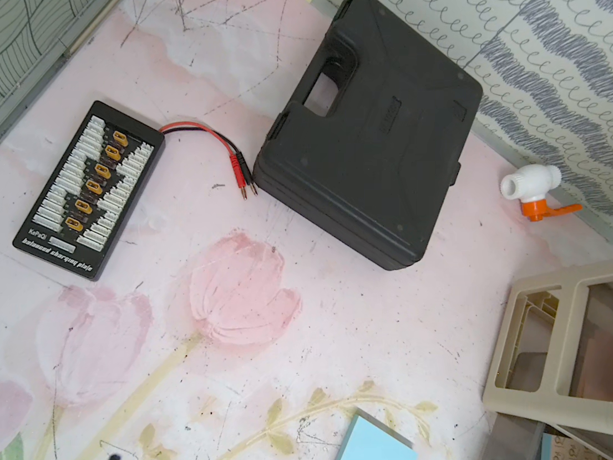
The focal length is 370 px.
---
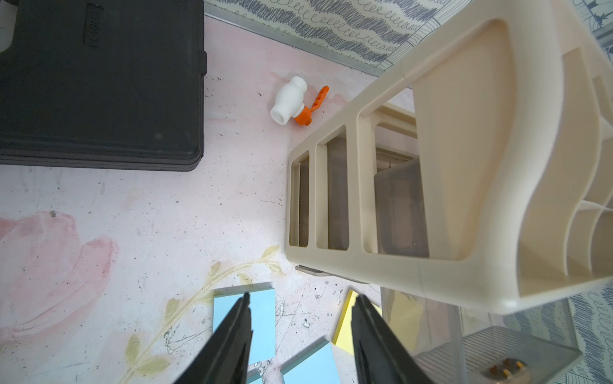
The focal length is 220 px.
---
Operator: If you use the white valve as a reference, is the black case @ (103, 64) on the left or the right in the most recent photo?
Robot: left
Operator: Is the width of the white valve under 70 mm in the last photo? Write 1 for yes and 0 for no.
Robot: 1
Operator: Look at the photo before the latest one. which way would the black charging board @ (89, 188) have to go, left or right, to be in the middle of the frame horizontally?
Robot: right
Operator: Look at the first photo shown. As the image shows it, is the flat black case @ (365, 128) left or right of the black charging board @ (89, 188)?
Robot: right
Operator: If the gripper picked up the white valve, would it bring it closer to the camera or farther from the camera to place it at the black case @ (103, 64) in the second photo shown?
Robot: closer
